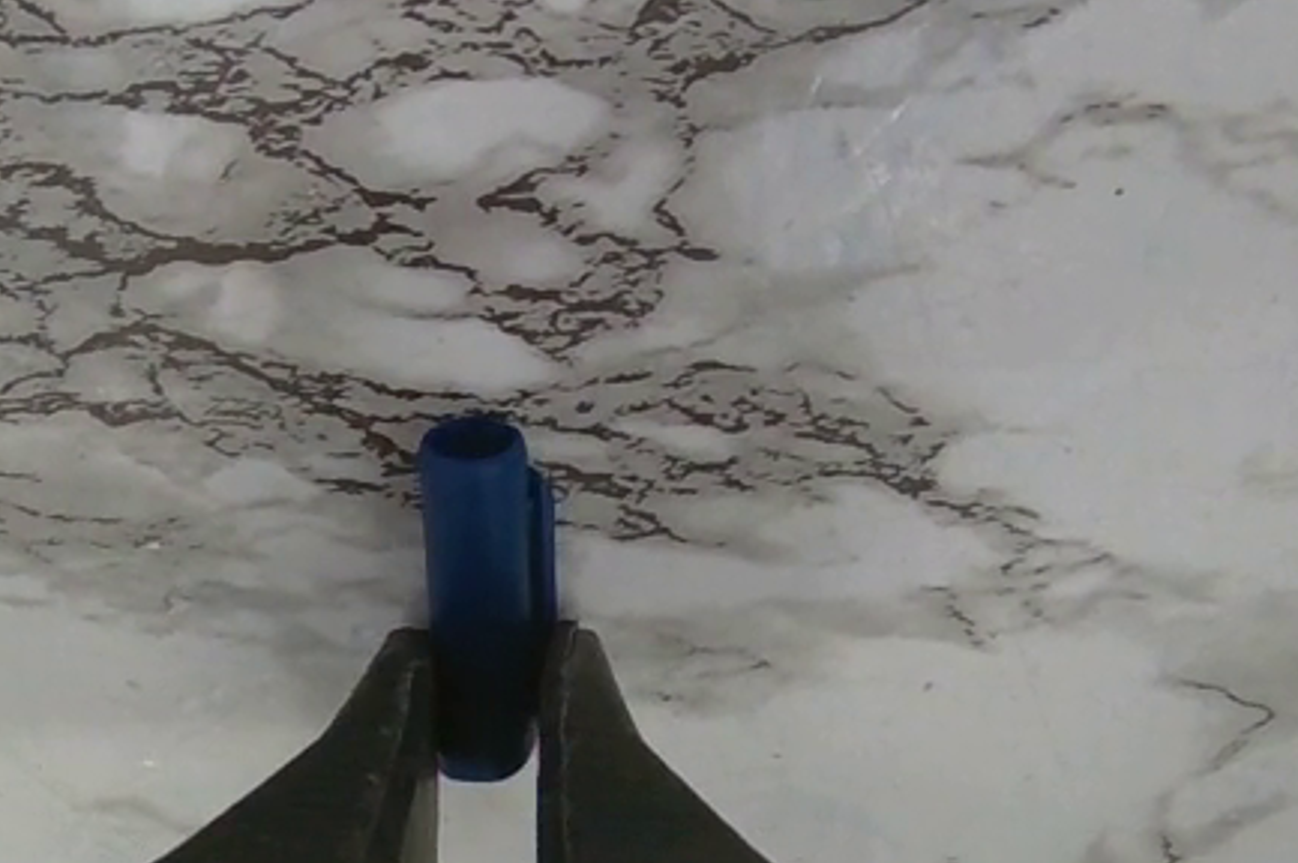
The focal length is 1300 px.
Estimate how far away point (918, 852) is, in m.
0.172
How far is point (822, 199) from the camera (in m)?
0.125
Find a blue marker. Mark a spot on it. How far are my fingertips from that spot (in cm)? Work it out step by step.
Where the fingertips would meet: at (496, 654), depth ≈ 14.9 cm
Blue marker: at (490, 513), depth ≈ 13.2 cm
Forward = object depth - fingertip depth = 13.2 - 14.9 = -1.7 cm
Right of the fingertips ≈ 0.0 cm
Down from the fingertips ≈ -1.6 cm
Distance = √(forward² + right² + down²) = √((-1.7)² + 0.0² + (-1.6)²) = 2.3 cm
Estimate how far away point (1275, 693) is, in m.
0.161
